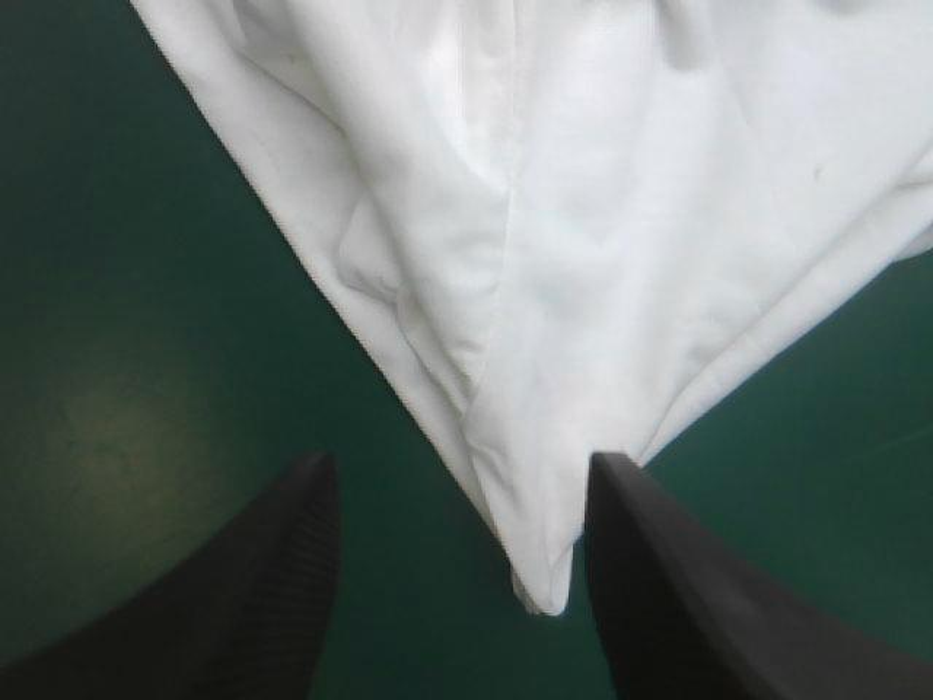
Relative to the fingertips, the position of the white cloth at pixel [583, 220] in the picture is higher.
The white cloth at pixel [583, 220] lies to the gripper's right.
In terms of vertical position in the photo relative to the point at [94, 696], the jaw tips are further up.
